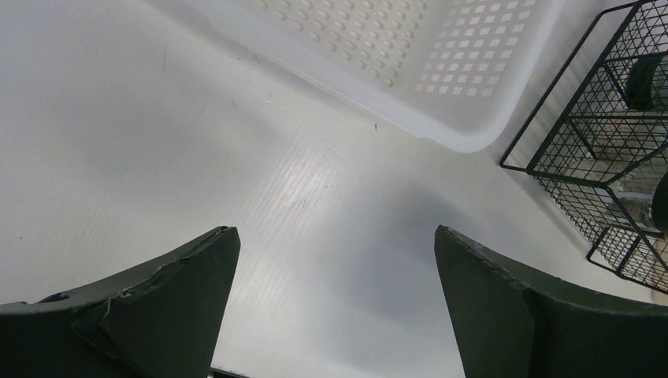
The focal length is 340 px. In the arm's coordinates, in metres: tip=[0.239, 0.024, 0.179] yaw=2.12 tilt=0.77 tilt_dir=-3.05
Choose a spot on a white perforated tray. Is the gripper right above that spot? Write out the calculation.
White perforated tray: at (430, 61)
Spot straight below the gripper: (264, 178)
Gap right in the image ≈ 0.148 m
Gap up in the image ≈ 0.103 m
Image right, in the arm's axes = (cos(yaw), sin(yaw)) = (cos(2.12), sin(2.12)) = (-0.522, 0.853)
Image up, in the arm's axes = (-sin(yaw), cos(yaw)) = (-0.853, -0.522)
Move = gap right × image right + gap up × image up = 0.148 × (-0.522, 0.853) + 0.103 × (-0.853, -0.522) = (-0.165, 0.072) m
Target = tip + move = (0.239, 0.024) + (-0.165, 0.072) = (0.074, 0.096) m
Distance to move = √((-0.165)² + 0.072²) = 0.180 m
Lined up (within 0.02 m)? 0.180 ≥ 0.02, so no
